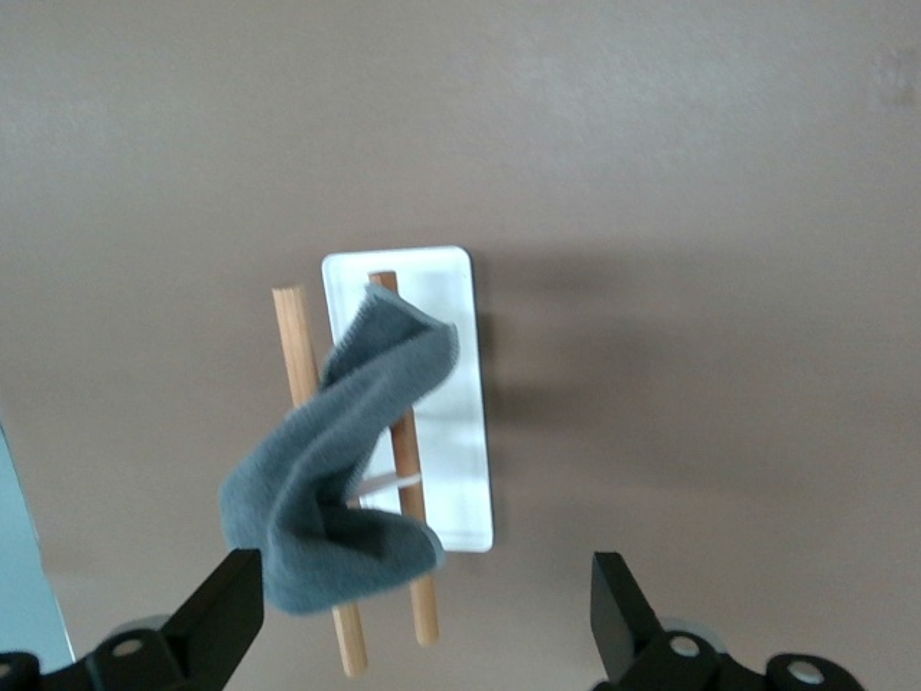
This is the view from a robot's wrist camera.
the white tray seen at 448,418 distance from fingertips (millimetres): 250
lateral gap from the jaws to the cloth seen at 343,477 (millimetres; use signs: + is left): 49
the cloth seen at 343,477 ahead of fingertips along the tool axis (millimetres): 105
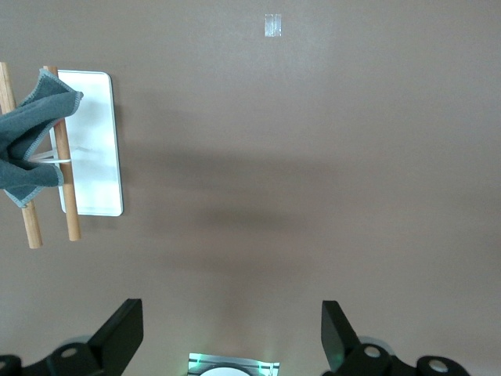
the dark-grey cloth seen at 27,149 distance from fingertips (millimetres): 356
